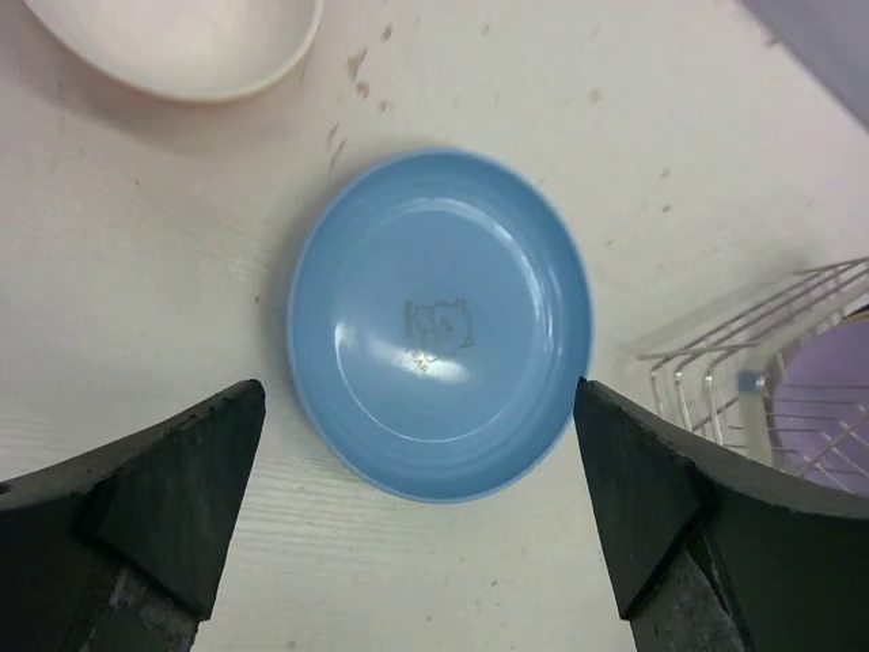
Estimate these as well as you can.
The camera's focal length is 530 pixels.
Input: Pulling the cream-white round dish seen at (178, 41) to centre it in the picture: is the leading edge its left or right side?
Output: right
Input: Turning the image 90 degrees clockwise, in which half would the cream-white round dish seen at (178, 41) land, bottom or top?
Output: top
